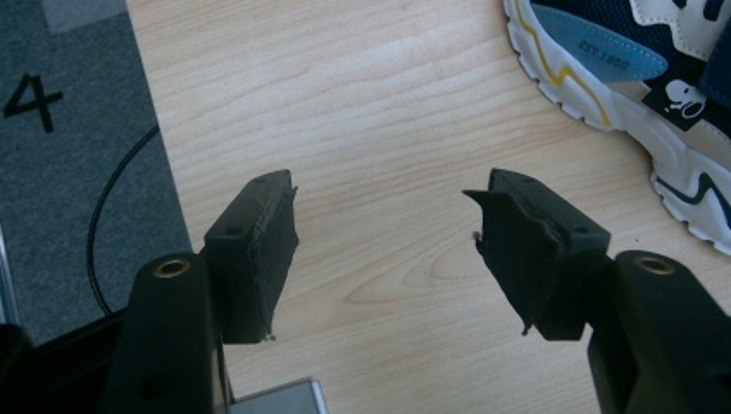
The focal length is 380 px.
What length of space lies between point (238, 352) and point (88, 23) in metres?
1.203

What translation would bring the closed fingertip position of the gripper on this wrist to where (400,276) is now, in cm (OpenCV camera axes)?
(1.4, 4.2, 9.3)

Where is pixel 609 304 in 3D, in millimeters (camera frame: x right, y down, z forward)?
(47, 19, 72)

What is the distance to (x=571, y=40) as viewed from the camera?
0.623 ft

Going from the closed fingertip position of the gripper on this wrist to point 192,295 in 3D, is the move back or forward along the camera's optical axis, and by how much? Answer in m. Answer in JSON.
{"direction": "back", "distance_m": 0.039}

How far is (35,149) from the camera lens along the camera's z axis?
3.191 ft

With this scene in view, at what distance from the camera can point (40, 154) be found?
38.21 inches

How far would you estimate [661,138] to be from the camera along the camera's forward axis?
0.610ft

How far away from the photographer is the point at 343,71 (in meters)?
0.215

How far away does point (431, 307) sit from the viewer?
19.9 centimetres

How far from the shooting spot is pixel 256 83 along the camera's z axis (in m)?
0.214

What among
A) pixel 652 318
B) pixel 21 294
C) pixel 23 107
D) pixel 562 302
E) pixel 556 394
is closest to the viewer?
pixel 652 318

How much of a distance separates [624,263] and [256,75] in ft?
0.662

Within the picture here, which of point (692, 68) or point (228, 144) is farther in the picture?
point (228, 144)

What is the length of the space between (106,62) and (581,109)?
118.0 centimetres

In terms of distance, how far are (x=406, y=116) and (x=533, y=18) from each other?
0.282 ft

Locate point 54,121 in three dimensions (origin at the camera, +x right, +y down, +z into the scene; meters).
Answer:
(-0.824, -0.227, 0.981)

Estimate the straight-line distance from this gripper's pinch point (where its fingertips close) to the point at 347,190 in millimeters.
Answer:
100

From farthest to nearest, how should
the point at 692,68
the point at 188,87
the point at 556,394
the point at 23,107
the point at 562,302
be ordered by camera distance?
the point at 23,107
the point at 188,87
the point at 556,394
the point at 692,68
the point at 562,302

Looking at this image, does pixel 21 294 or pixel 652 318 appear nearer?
pixel 652 318

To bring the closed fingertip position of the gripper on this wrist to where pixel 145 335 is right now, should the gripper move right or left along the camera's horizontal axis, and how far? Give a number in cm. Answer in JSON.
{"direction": "left", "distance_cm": 4.0}

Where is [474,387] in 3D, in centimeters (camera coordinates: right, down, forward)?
(5.7, 9.4, 19.4)

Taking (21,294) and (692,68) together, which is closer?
(692,68)

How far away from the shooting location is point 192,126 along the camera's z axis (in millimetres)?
211

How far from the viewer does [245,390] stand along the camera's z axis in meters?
0.194

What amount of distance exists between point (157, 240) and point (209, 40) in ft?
2.816

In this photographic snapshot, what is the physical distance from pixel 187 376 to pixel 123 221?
3.506ft
